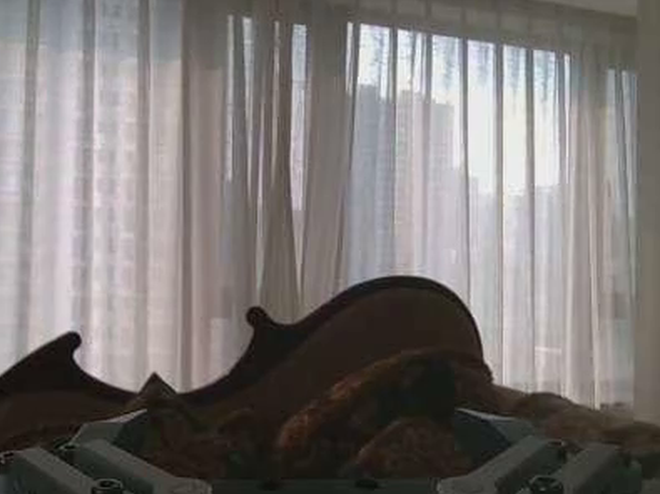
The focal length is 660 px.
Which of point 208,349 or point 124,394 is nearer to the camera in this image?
point 124,394

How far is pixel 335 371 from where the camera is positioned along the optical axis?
6.533 ft

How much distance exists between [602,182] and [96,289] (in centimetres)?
240.5

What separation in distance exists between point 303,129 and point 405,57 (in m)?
0.58

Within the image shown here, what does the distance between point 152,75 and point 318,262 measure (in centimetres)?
98.5

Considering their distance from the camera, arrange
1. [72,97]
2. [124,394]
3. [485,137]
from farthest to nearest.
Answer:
[485,137] → [72,97] → [124,394]

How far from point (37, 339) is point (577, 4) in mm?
2600

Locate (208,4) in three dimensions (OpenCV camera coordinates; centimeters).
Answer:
(-48.1, -95.5, 257.9)

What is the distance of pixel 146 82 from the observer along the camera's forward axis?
2470mm

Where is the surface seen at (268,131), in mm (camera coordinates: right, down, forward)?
(-252, -465, 2645)

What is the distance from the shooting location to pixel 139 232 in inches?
96.15

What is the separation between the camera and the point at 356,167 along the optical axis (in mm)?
2820

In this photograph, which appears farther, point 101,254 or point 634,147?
point 634,147

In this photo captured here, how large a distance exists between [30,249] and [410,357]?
4.582 ft

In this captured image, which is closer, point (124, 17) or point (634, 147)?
point (124, 17)

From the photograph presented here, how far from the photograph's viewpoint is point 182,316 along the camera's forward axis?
8.169 feet

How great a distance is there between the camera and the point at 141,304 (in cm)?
243.2

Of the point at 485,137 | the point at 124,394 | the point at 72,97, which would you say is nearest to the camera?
the point at 124,394

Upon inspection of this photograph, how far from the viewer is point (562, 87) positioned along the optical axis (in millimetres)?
3227

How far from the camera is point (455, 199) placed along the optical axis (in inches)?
117.50

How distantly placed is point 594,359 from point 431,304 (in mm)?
1458

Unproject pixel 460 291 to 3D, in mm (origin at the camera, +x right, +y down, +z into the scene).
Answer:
(564, 194, 2942)

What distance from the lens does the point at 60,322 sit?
231.3cm
